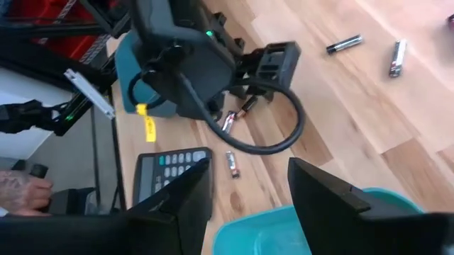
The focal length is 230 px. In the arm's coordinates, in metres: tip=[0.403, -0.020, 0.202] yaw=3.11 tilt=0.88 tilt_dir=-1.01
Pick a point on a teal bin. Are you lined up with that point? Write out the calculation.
Teal bin: at (264, 234)
Spot straight below the gripper: (339, 192)
Gap right in the picture ≈ -0.097 m
Gap up in the picture ≈ -0.050 m
Picture right, in the arm's axes = (cos(yaw), sin(yaw)) = (cos(3.11), sin(3.11)) = (-1.000, 0.032)
Picture up, in the arm's axes = (-sin(yaw), cos(yaw)) = (-0.032, -1.000)
Move = gap right × picture right + gap up × picture up = -0.097 × (-1.000, 0.032) + (-0.050) × (-0.032, -1.000) = (0.099, 0.047) m
New position = tip + move = (0.403, -0.020) + (0.099, 0.047) = (0.502, 0.027) m
Distance to move = √(0.099² + 0.047²) = 0.110 m
Lined up (within 0.02 m)? 0.110 ≥ 0.02, so no
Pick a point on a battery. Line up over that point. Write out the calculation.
Battery: at (401, 43)
Spot straight below the gripper: (339, 192)
Gap right in the picture ≈ 0.095 m
Gap up in the picture ≈ 0.167 m
Picture right, in the arm's axes = (cos(yaw), sin(yaw)) = (cos(3.11), sin(3.11)) = (-1.000, 0.032)
Picture up, in the arm's axes = (-sin(yaw), cos(yaw)) = (-0.032, -1.000)
Move = gap right × picture right + gap up × picture up = 0.095 × (-1.000, 0.032) + 0.167 × (-0.032, -1.000) = (-0.100, -0.164) m
New position = tip + move = (0.403, -0.020) + (-0.100, -0.164) = (0.303, -0.184) m
Distance to move = √((-0.100)² + (-0.164)²) = 0.192 m
Lined up already (within 0.02 m)? 0.192 ≥ 0.02, so no
